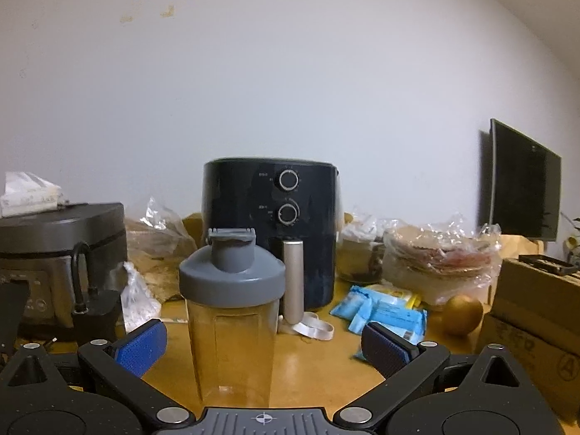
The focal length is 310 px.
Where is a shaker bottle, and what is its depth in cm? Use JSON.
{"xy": [232, 284], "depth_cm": 23.2}
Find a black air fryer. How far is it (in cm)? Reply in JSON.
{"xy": [285, 199], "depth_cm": 51.5}
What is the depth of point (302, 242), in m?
0.492
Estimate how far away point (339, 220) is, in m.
0.750
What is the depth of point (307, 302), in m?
0.578
